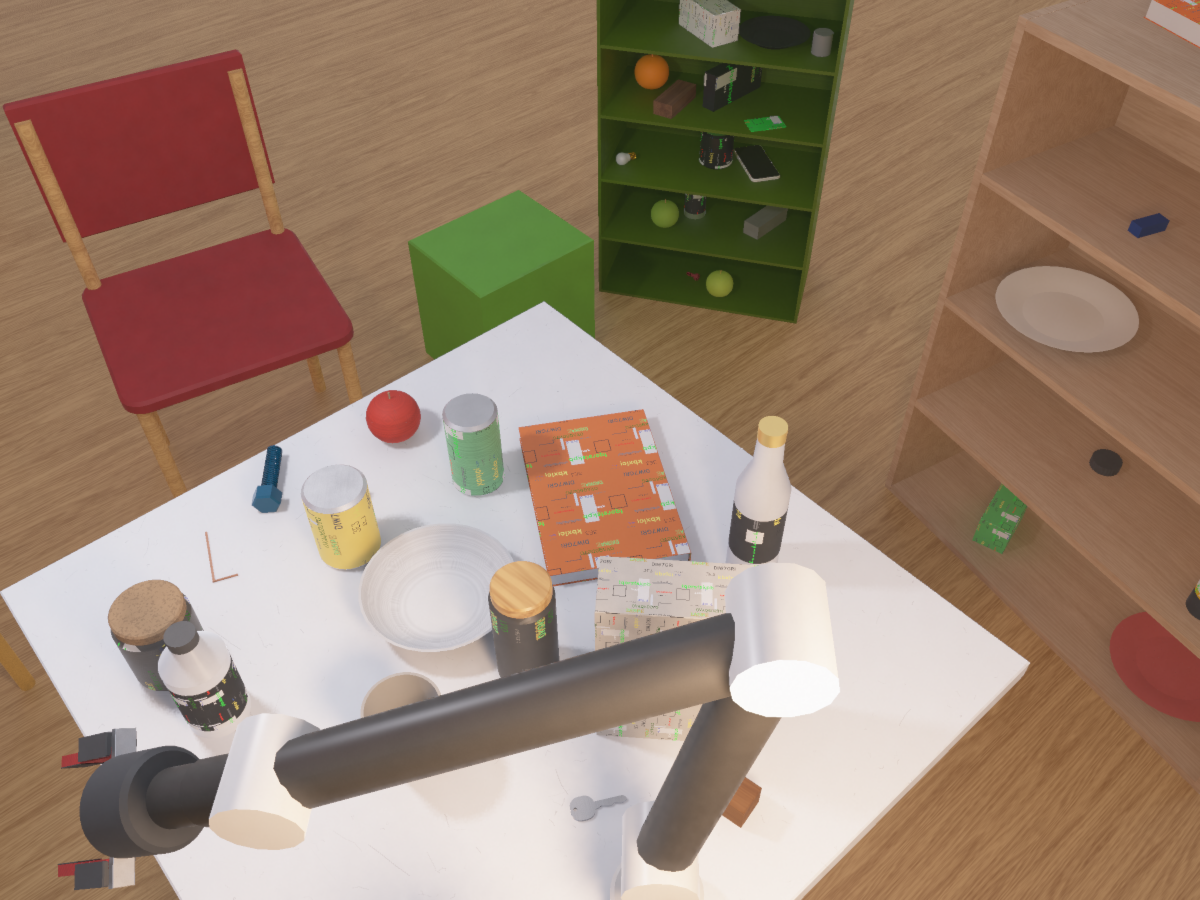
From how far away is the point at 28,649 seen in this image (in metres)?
2.060

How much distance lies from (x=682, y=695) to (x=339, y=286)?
7.919 feet

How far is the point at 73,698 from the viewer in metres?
1.122

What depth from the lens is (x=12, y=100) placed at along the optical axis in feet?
11.738

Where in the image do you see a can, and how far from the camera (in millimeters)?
(341, 516), 1167 millimeters

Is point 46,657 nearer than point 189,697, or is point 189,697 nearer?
point 189,697

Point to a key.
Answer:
[591, 806]

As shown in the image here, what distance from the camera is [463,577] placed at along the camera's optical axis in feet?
4.019

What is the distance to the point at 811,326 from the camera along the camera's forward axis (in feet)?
8.951

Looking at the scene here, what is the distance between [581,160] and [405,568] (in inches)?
91.53

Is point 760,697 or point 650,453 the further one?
point 650,453

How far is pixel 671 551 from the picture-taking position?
1.228 m

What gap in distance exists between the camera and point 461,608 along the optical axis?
119.5 cm

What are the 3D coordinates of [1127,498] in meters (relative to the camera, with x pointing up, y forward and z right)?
(-0.090, 1.949, 0.978)

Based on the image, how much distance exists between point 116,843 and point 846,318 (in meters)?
2.300

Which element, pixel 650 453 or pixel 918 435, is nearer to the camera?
pixel 650 453

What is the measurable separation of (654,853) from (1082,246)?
1.239 metres

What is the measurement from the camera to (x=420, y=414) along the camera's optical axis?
137.5 cm

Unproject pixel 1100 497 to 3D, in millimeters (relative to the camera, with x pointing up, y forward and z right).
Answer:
(-88, 1951, 929)
